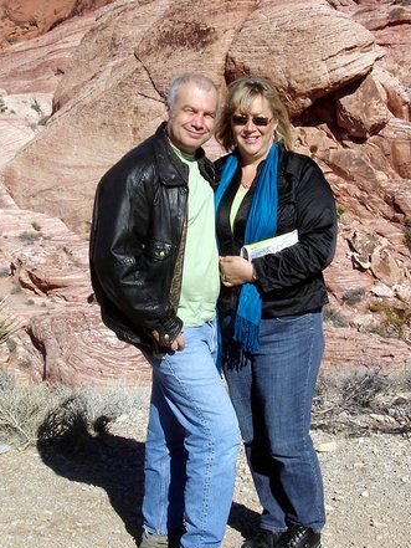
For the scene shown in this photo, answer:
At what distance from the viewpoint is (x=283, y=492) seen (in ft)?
12.6

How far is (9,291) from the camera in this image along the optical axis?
14240 millimetres

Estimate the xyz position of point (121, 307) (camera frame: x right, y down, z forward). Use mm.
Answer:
(-339, 135, 3281)

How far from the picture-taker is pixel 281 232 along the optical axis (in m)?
3.54

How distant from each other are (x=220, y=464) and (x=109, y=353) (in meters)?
6.75

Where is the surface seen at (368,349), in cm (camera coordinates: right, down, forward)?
(224, 104, 1124)

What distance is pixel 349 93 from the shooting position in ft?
49.2

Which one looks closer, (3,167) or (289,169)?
(289,169)

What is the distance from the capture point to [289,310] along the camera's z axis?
11.7 ft

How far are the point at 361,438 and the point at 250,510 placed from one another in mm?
1386

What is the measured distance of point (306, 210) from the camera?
3.53 m

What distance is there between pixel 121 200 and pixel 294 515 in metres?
1.70

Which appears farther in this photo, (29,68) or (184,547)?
(29,68)

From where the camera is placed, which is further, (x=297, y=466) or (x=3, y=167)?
(x=3, y=167)

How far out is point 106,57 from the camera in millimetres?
18357

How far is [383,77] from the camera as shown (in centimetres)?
1597

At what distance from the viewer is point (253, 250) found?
3507 millimetres

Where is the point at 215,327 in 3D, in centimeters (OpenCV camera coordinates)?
(4, 23, 360)

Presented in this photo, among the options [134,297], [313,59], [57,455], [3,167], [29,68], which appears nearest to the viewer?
[134,297]

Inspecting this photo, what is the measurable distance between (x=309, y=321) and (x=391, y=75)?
1434 centimetres

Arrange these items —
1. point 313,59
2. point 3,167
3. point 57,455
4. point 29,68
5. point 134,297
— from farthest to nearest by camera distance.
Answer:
1. point 29,68
2. point 3,167
3. point 313,59
4. point 57,455
5. point 134,297

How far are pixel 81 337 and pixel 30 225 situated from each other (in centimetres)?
630

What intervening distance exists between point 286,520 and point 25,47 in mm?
39514
